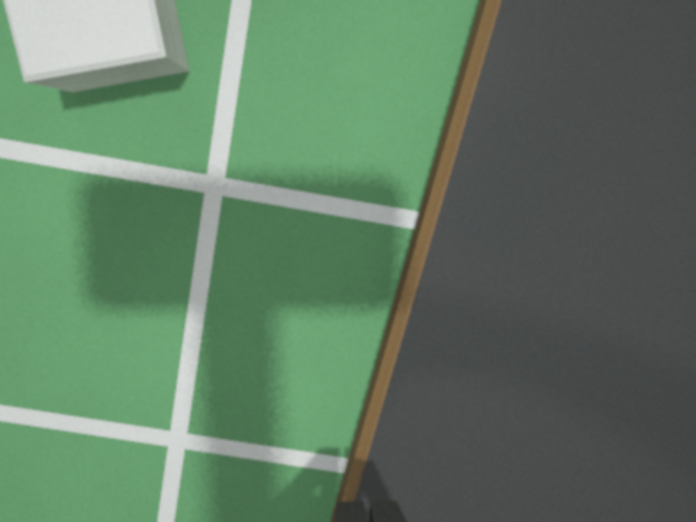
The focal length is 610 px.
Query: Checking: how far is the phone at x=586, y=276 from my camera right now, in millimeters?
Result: 111 mm.
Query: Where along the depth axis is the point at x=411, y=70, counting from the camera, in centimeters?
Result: Roughly 11.0 cm.
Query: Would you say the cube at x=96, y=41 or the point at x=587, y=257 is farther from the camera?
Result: My answer is the point at x=587, y=257.
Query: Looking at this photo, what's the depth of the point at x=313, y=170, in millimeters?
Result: Depth: 112 mm.
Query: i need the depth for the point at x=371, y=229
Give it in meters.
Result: 0.115 m.
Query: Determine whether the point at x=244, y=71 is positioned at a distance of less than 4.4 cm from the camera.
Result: no
